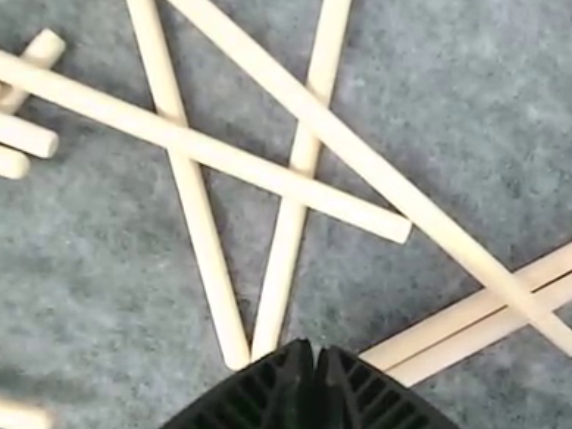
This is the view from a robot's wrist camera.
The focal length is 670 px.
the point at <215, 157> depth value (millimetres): 145
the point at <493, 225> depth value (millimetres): 148
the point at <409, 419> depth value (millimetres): 99
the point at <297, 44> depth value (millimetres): 150
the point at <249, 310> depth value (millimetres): 148
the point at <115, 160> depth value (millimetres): 150
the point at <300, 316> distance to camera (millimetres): 148
